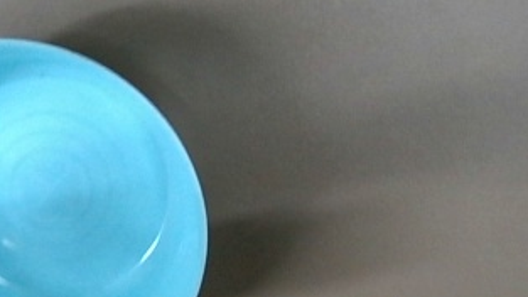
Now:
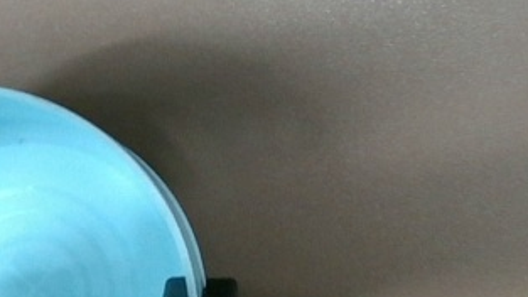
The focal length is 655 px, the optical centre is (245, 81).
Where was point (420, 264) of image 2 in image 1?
[355, 175]
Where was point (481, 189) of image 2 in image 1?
[405, 119]
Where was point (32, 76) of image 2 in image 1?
[55, 18]
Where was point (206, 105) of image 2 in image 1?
[193, 46]
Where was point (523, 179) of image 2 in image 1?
[438, 112]
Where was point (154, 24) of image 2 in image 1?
out of view
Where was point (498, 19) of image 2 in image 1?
out of view
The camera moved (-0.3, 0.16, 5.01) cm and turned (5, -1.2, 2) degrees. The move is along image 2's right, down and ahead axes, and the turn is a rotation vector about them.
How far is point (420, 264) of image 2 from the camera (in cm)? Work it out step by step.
In image 1: (355, 175)
Lens distortion: small
With the camera's turn undone = (355, 175) rotated by (-5, 1.2, -2) degrees = (375, 230)
Shift in x = 375 - 420 = -45 px
Pixels from centre = 375 - 245 = 130 px
Depth = (focal length * move right - pixels from centre * move ahead) / shift = (655 * (-0.3) - 130 * 5.01) / (-45) = (-196.5 - 651.3) / (-45) = -847.8 / (-45) = 18.8 cm
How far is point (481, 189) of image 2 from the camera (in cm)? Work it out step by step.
In image 1: (405, 119)
Lens distortion: small
With the camera's turn undone = (405, 119) rotated by (-5, 1.2, -2) degrees = (423, 171)
Shift in x = 423 - 481 = -58 px
Pixels from centre = 423 - 245 = 178 px
Depth = (focal length * move right - pixels from centre * move ahead) / shift = (655 * (-0.3) - 178 * 5.01) / (-58) = (-196.5 - 891.78) / (-58) = -1088.28 / (-58) = 18.8 cm
